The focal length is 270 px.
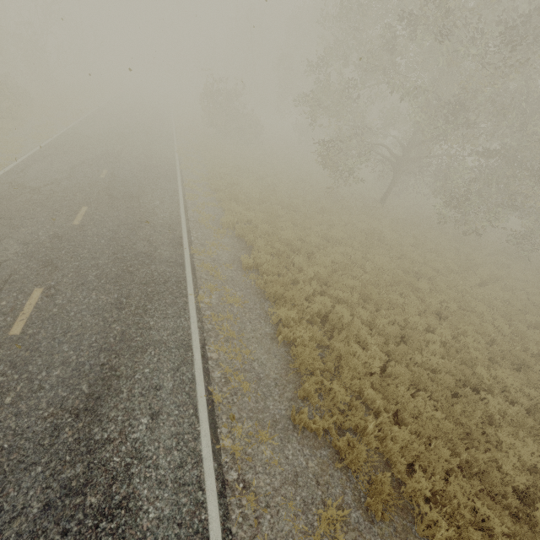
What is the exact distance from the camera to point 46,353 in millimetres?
5422

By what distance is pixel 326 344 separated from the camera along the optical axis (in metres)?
7.77

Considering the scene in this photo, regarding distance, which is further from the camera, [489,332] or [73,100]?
[73,100]

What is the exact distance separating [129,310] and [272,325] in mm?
3829

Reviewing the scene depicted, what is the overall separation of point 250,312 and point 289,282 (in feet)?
6.05

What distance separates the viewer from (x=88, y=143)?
17.1 metres

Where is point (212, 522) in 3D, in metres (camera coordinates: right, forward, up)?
(-0.86, 4.03, -3.77)

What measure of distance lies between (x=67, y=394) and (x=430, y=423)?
7.58 meters

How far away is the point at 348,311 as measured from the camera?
8.46 metres

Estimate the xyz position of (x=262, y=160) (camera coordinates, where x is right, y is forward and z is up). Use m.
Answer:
(-0.65, 24.45, 9.90)

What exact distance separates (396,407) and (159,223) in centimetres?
1013

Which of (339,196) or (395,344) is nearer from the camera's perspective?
(395,344)

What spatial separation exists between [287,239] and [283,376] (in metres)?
6.63

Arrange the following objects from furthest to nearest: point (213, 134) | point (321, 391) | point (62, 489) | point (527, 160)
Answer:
point (213, 134) > point (527, 160) > point (321, 391) > point (62, 489)

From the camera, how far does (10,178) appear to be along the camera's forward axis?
11203 millimetres

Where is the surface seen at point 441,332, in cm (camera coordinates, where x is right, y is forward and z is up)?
(590, 927, -216)

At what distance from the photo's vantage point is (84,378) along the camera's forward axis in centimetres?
521

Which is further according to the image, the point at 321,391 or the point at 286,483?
the point at 321,391

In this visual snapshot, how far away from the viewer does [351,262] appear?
491 inches

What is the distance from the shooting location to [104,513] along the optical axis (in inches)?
149

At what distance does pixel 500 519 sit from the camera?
195 inches

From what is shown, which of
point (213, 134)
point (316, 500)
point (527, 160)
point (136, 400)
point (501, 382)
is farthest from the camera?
point (213, 134)
